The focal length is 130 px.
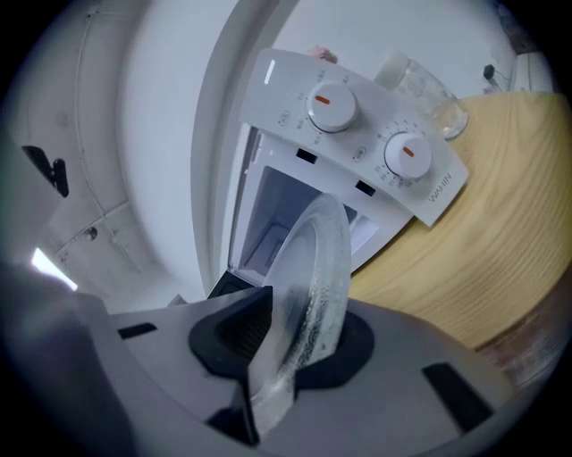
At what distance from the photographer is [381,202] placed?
14.3cm

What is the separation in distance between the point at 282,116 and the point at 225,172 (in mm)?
744

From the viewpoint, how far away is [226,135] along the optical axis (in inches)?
23.90

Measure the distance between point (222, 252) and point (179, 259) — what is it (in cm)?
78.1

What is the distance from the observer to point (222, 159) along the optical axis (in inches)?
27.15

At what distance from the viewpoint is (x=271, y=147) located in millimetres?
149

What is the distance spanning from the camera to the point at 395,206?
139 millimetres

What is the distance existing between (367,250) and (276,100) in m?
0.22

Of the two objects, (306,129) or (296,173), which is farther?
(296,173)

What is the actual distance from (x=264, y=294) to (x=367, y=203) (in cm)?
15.2

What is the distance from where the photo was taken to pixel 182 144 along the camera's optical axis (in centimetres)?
53.3

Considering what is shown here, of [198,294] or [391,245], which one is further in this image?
[198,294]

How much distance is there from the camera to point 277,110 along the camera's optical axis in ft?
0.33

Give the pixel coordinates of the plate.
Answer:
(313,268)

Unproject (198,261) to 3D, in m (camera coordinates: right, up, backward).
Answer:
(-0.837, -0.371, -1.169)

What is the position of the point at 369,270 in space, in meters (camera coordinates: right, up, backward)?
(0.145, -0.080, -0.201)

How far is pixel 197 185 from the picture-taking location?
70.4cm

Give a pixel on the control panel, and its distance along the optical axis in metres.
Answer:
(358, 134), 0.092 metres

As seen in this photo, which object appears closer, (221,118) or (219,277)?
(221,118)
